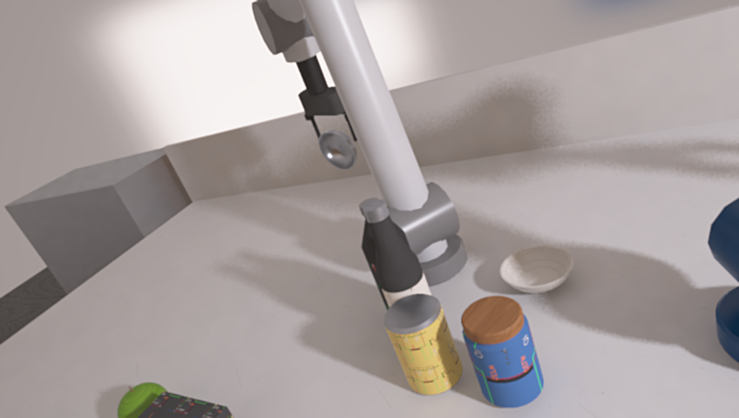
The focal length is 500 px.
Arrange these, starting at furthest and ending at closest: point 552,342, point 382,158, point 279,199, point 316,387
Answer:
point 279,199, point 382,158, point 316,387, point 552,342

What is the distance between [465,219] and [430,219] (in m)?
0.212

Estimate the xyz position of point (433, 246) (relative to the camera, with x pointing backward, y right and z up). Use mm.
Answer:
(-842, 107, -63)

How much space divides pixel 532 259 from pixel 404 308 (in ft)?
0.888

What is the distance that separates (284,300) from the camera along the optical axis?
0.967 meters

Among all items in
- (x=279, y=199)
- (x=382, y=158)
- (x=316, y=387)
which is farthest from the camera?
(x=279, y=199)

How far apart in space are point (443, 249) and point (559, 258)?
0.187 m

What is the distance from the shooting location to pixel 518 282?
765 mm

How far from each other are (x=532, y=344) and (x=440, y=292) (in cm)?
26.9

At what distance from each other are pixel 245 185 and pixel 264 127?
0.251m

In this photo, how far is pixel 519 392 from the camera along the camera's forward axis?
56.0cm

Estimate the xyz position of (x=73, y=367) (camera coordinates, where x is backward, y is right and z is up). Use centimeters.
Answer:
(-102.2, -60.1, -32.1)

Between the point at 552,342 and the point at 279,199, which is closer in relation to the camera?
the point at 552,342

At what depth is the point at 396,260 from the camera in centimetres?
64.2

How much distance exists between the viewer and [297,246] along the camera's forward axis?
116.8cm

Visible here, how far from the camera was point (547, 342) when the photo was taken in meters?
0.647

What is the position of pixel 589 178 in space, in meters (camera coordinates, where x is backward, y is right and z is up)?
(-0.980, 0.429, 0.059)

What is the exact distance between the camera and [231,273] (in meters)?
1.157

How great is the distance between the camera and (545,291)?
2.360ft

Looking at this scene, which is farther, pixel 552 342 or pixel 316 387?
pixel 316 387

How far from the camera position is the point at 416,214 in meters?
0.814

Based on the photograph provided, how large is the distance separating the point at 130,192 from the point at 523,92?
130.1 centimetres
